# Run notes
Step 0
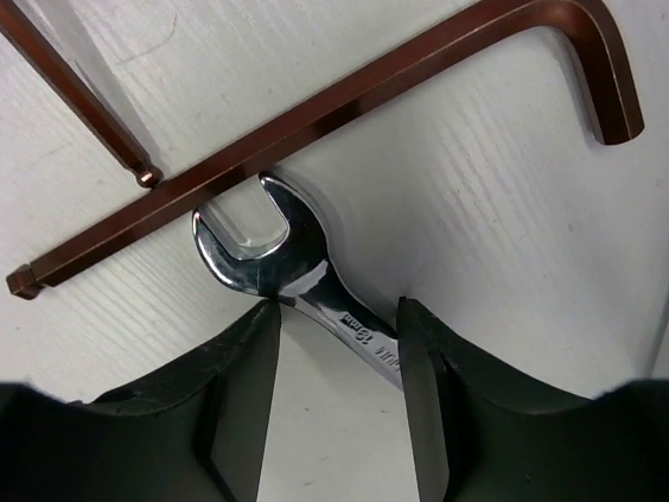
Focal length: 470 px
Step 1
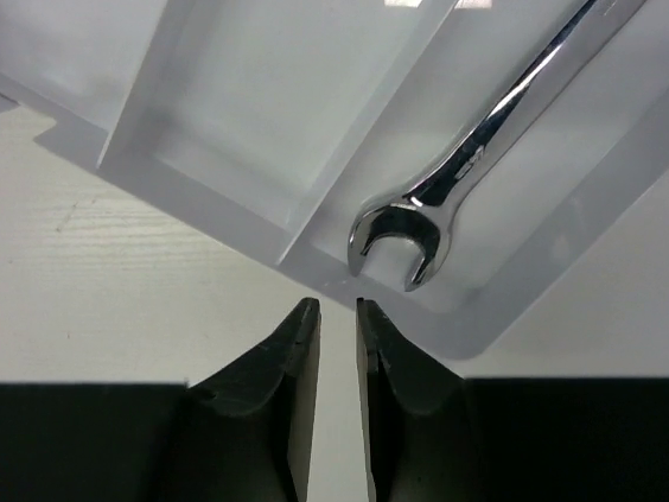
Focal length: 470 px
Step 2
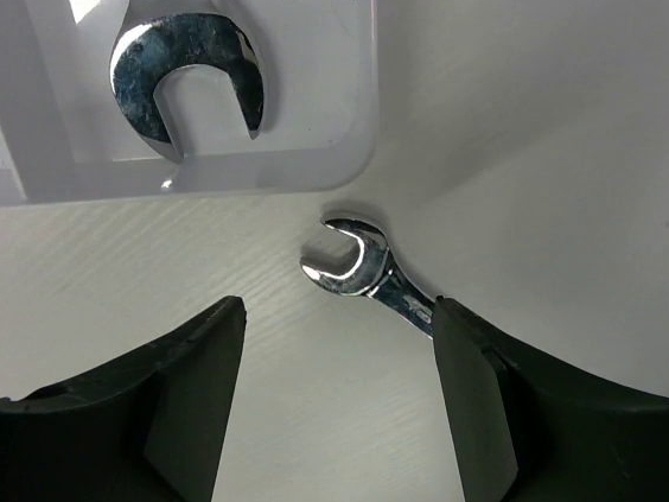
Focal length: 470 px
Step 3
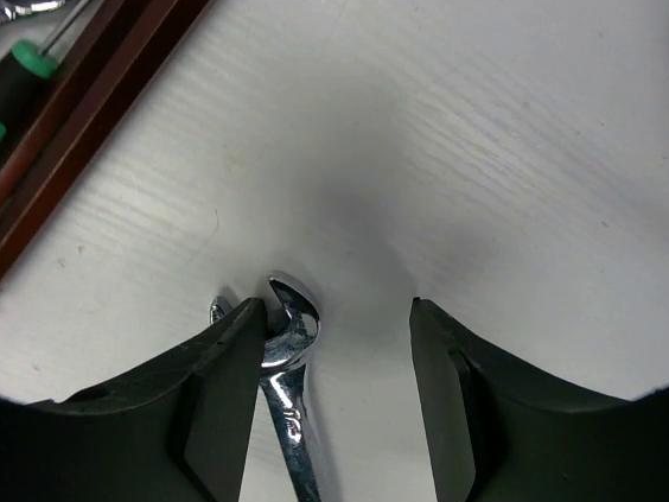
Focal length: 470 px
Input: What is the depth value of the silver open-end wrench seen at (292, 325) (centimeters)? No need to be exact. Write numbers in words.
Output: fifteen centimetres
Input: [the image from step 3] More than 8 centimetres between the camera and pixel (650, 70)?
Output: yes
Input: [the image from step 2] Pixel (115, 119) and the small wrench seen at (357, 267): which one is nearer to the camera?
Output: pixel (115, 119)
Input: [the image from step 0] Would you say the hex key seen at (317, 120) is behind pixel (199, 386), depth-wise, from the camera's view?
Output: yes
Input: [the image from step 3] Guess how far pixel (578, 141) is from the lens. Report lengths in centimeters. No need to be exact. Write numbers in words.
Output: thirteen centimetres
